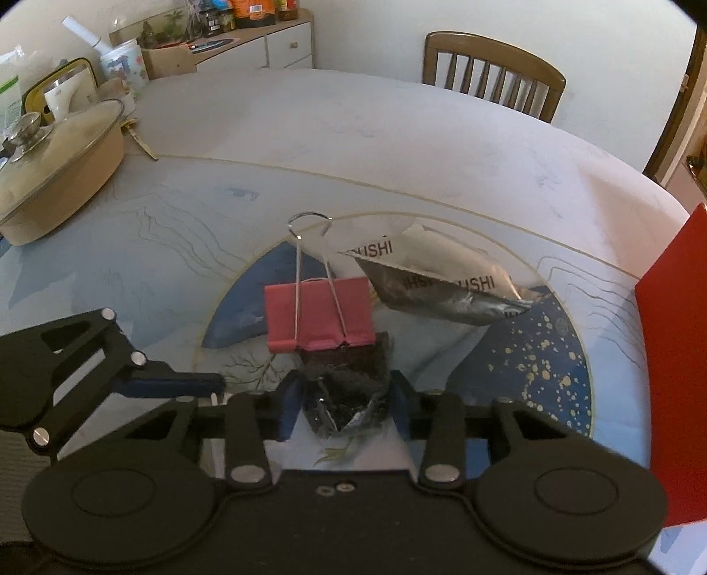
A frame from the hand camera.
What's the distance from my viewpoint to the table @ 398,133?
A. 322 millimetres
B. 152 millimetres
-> A
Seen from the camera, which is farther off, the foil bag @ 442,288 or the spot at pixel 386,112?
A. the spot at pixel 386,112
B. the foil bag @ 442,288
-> A
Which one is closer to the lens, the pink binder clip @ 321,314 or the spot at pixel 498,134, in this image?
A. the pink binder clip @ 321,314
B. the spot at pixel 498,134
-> A
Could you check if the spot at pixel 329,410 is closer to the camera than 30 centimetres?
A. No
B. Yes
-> B
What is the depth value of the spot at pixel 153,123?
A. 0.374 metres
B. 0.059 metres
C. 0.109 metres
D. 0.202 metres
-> A
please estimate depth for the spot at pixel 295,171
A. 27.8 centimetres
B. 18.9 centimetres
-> A
